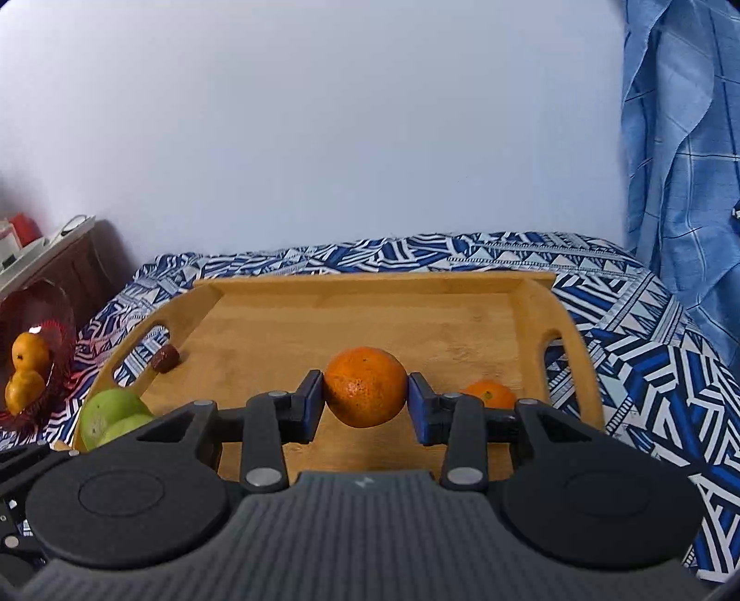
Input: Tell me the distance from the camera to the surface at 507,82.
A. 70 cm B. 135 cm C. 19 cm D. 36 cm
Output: D.
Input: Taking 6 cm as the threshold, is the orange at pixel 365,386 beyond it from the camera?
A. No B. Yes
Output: B.
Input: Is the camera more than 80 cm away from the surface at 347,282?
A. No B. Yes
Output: A.
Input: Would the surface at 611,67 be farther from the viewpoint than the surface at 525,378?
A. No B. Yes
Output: B.
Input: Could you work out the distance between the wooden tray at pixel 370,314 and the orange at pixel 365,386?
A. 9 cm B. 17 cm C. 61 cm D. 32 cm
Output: B.
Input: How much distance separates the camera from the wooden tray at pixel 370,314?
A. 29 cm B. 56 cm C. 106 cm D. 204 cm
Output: A.
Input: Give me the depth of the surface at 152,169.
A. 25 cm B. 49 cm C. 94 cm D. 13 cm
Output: B.
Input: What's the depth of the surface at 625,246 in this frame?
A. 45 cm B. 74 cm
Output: A.
